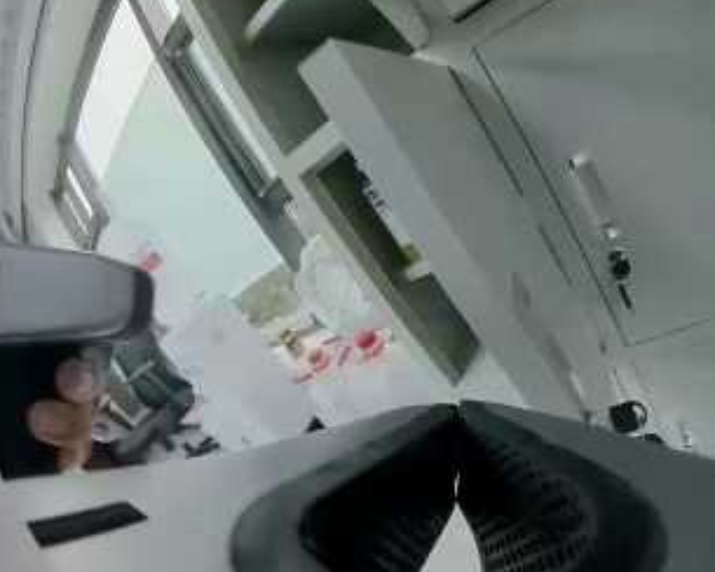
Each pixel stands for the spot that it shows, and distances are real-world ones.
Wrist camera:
From the point at (350,448) to the point at (160,101) it is 7 feet.
Measured from the camera, the point at (181,383) is 8 feet away.
The 3D distance between the point at (666,425) and the point at (303,181) comes to 2 feet.
